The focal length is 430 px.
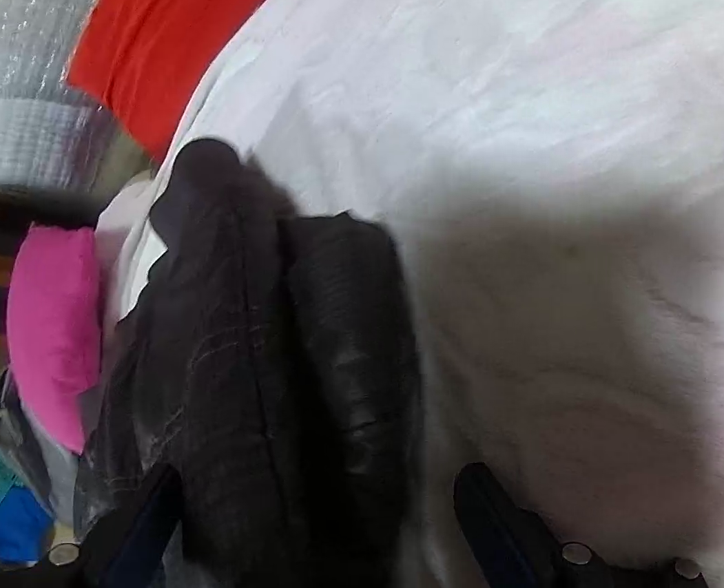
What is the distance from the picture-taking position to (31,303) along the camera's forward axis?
0.528 metres

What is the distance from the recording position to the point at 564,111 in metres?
0.109

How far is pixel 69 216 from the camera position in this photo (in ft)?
3.153

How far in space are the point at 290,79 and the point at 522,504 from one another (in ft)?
0.929

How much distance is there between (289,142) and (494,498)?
0.222 metres

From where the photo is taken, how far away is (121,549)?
0.214 ft

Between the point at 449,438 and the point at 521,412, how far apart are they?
0.080 feet

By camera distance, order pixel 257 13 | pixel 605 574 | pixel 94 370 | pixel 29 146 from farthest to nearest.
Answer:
pixel 29 146, pixel 94 370, pixel 257 13, pixel 605 574

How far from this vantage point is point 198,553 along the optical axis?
88 millimetres

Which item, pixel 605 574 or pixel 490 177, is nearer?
pixel 605 574

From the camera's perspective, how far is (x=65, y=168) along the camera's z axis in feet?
2.781

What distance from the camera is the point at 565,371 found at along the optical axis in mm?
100

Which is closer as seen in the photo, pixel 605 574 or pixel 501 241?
pixel 605 574

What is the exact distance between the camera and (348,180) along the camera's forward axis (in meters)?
0.188

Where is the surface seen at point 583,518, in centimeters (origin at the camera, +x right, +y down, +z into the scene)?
(5.7, 5.2, 8.4)

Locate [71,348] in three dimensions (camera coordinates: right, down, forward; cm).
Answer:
(-42.1, 6.8, 50.9)

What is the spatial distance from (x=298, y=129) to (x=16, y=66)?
2.856 feet

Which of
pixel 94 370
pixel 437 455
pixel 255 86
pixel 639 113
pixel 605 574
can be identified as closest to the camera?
pixel 605 574

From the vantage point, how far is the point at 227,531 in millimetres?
88

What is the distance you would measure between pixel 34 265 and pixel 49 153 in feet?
1.550

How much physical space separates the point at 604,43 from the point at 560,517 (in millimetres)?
138

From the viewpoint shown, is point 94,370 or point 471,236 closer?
point 471,236

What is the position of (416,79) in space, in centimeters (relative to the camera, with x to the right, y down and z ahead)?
(2.5, -9.2, 16.4)
